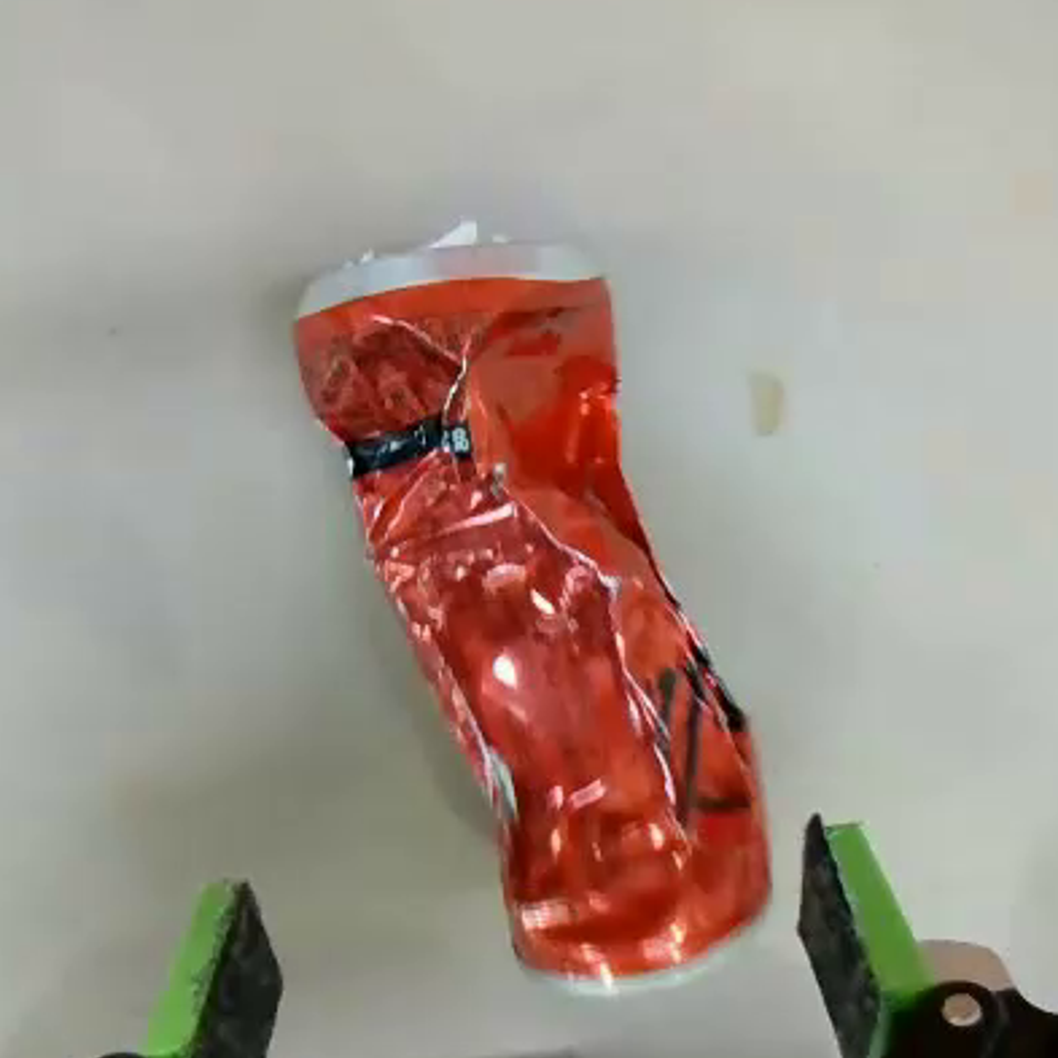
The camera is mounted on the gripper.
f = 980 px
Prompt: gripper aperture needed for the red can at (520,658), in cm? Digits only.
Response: 4

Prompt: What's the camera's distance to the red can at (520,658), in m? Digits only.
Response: 0.16

